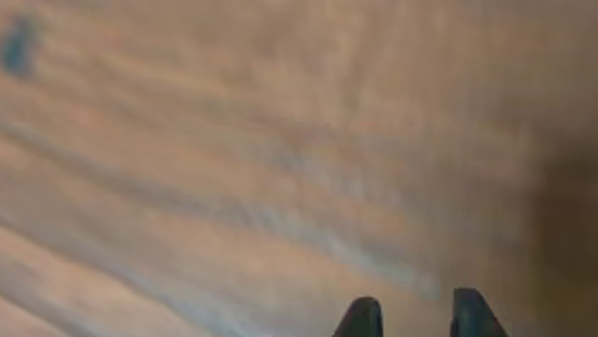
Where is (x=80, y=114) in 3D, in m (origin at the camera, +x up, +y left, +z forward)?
(0.014, 0.052, 0.182)

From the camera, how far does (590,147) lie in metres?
0.15

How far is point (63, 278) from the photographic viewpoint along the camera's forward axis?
17.6cm

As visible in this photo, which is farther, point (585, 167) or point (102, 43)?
point (102, 43)

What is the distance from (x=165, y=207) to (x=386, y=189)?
5.1 cm

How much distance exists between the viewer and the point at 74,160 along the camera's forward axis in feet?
0.59

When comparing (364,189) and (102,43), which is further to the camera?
(102,43)

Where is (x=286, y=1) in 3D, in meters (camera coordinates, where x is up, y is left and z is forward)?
(0.041, 0.003, 0.173)

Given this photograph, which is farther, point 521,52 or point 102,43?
point 102,43

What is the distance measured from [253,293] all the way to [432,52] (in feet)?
0.22

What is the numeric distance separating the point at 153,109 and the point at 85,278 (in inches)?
1.62

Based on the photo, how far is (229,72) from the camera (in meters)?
0.17

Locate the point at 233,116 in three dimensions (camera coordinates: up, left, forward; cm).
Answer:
(1.3, 1.5, 17.2)

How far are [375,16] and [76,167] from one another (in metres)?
0.08

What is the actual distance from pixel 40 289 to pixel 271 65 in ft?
0.24

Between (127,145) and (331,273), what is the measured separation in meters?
0.06

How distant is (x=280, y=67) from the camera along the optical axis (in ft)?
0.56

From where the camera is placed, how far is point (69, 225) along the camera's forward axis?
178mm

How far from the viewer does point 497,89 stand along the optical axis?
15.7 cm

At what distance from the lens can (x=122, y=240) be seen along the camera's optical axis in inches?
6.85

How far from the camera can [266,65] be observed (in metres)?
0.17
